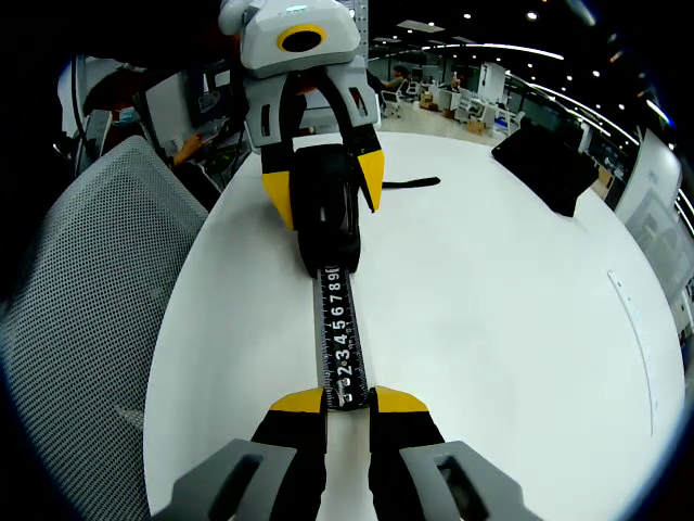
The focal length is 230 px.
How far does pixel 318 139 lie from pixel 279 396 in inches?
19.52

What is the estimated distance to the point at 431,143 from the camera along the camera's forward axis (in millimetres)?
391

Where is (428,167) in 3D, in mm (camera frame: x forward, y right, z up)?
(311, 122, 165)

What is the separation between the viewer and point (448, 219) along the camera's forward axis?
228 mm

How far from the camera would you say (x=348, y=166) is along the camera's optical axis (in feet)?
0.487

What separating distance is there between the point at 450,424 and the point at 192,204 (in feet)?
1.208

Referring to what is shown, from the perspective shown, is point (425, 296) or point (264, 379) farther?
point (425, 296)

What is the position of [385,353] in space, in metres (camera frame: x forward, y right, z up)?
(0.143, 0.023, -0.051)

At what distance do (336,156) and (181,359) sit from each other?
190mm

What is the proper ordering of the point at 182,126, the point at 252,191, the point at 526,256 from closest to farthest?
the point at 526,256 → the point at 252,191 → the point at 182,126

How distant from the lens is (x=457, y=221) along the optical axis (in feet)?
0.741

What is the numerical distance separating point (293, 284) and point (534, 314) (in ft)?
0.684

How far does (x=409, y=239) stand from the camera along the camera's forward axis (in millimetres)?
209

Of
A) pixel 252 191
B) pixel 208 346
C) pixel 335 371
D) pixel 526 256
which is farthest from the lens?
pixel 252 191

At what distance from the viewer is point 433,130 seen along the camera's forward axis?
2.622 m

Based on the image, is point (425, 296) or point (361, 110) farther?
point (425, 296)

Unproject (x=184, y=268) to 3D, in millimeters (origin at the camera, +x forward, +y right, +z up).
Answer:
(193, -169, 7)

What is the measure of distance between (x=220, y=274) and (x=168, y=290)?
0.290 ft

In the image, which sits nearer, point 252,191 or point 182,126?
point 252,191

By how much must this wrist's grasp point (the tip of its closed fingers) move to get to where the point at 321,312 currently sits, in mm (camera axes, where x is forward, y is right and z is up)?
(23, -22, 38)

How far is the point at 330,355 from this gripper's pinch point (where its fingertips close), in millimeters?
22

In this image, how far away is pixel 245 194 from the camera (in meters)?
0.273

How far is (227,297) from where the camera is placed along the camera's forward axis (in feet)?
0.561

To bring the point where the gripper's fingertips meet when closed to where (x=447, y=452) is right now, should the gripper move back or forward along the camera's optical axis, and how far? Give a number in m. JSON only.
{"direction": "back", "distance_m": 0.079}

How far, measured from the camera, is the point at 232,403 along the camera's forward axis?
0.391 feet

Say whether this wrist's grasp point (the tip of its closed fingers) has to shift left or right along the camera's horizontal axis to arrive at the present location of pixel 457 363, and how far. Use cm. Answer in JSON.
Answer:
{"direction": "right", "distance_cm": 6.8}

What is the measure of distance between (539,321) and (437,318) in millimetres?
101
